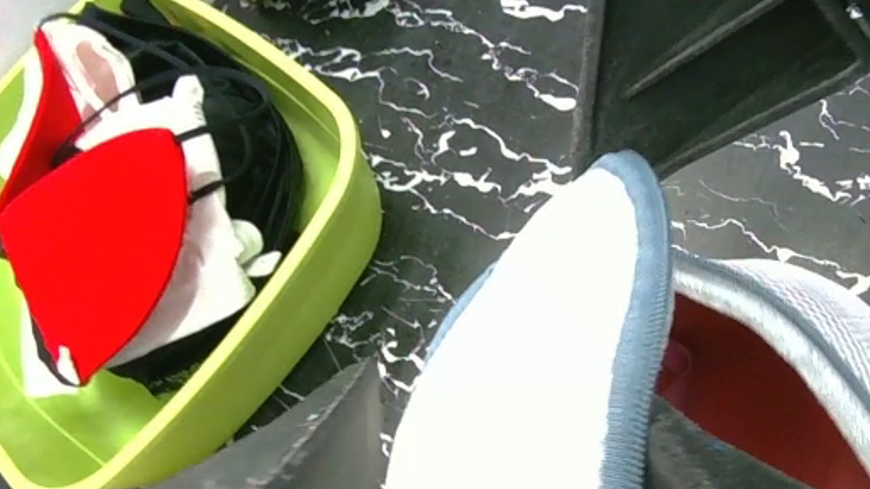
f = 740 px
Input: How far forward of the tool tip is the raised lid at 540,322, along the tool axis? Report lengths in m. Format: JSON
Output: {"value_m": 0.009}
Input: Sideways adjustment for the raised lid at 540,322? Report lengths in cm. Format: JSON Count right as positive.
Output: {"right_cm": 1.0}
